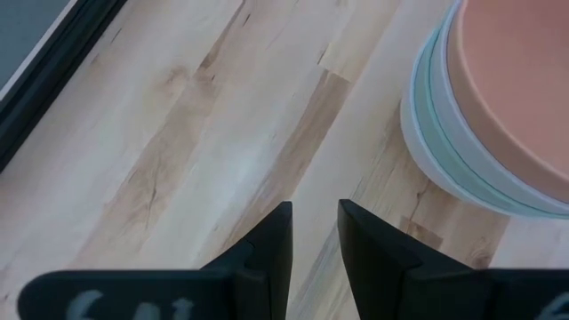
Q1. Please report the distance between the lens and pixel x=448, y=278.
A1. 4 cm

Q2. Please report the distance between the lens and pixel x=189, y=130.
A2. 25 cm

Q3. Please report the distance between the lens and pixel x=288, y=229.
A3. 9 cm

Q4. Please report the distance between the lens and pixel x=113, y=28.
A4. 27 cm

